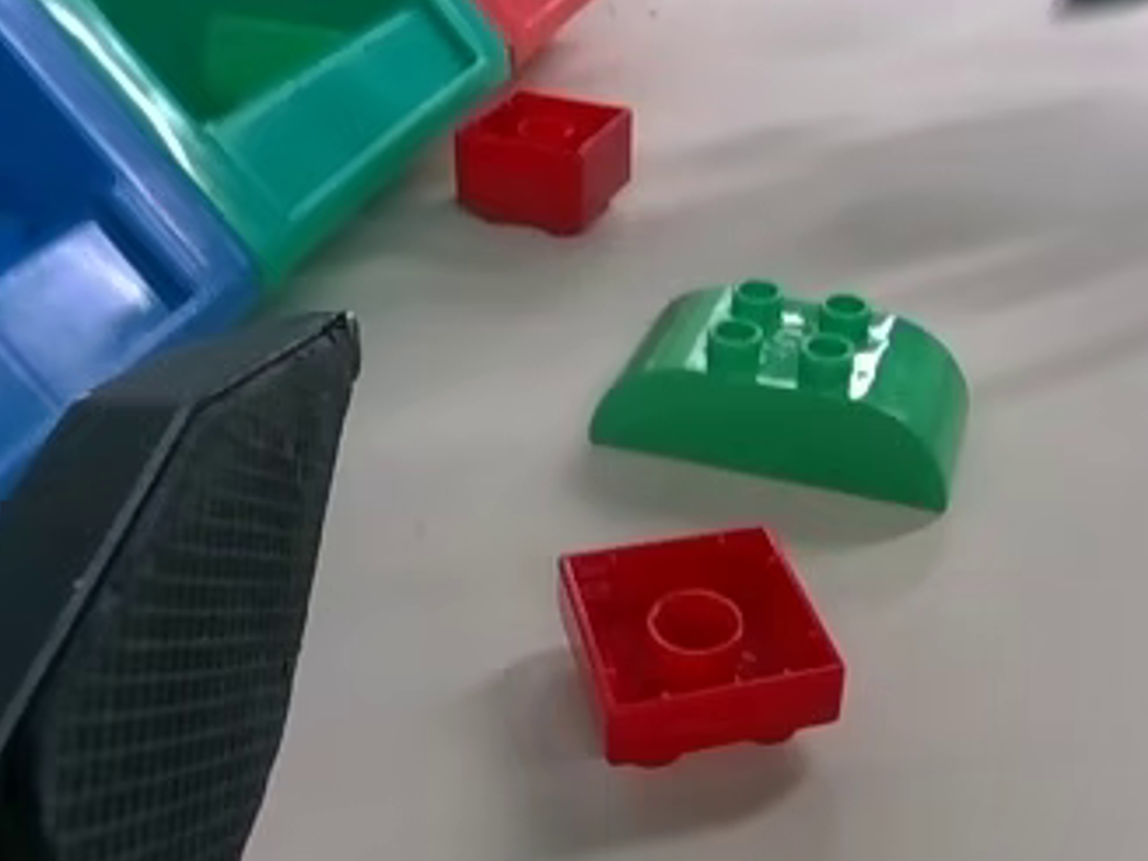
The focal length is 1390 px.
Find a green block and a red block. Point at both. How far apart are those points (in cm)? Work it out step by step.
Green block: at (841, 397), depth ≈ 23.4 cm
Red block: at (701, 642), depth ≈ 19.5 cm
Offset in the image plane ≈ 3.9 cm
Depth offset = 23.4 - 19.5 = 3.9 cm
Straight-line distance = √(offset in the image plane² + depth offset²) = √(3.9² + 3.9²) = 5.5 cm
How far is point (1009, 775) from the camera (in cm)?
18.4
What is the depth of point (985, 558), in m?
0.226
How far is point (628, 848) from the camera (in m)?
0.172
